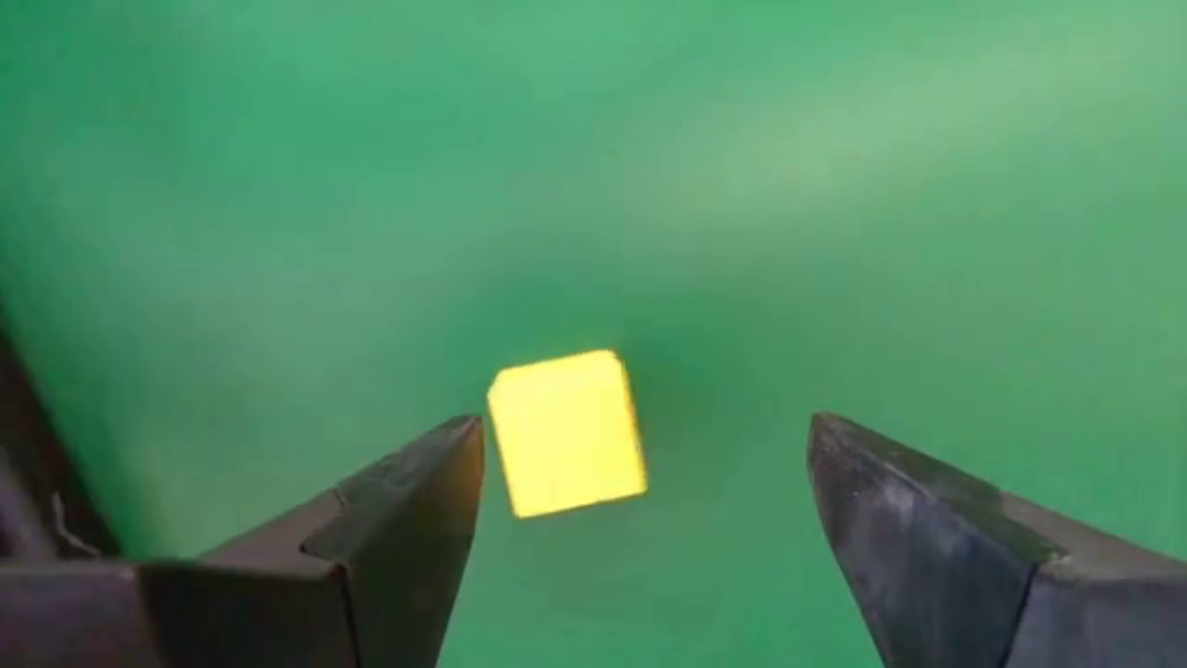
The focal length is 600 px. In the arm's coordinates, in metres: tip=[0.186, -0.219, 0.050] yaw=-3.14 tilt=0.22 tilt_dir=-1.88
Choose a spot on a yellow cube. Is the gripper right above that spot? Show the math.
Yellow cube: at (566, 431)
Spot straight below the gripper: (632, 404)
Offset right in the image ≈ -0.016 m
Offset up in the image ≈ -0.006 m
Image right, in the arm's axes = (cos(yaw), sin(yaw)) = (cos(-3.14), sin(-3.14)) = (-1.000, -0.002)
Image up, in the arm's axes = (-sin(yaw), cos(yaw)) = (0.002, -1.000)
Move = offset right × image right + offset up × image up = -0.016 × (-1.000, -0.002) + (-0.006) × (0.002, -1.000) = (0.016, 0.006) m
Goal = tip + move = (0.186, -0.219) + (0.016, 0.006) = (0.202, -0.213) m
Distance to move = √(0.016² + 0.006²) = 0.017 m
Lined up (within 0.02 m)? 0.017 < 0.02, so yes
